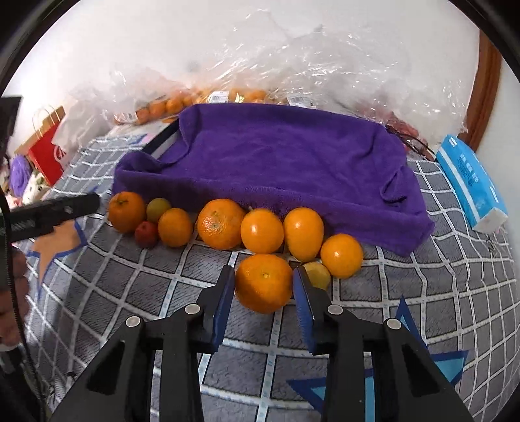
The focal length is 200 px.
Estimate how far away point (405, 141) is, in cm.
26.4
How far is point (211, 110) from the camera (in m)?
0.297
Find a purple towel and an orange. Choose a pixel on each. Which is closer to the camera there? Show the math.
Purple towel: at (276, 155), depth ~ 24.2 cm
Orange: at (263, 283), depth ~ 11.5 cm
Comparison: 11.5 < 24.2
Answer: orange
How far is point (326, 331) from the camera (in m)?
0.068
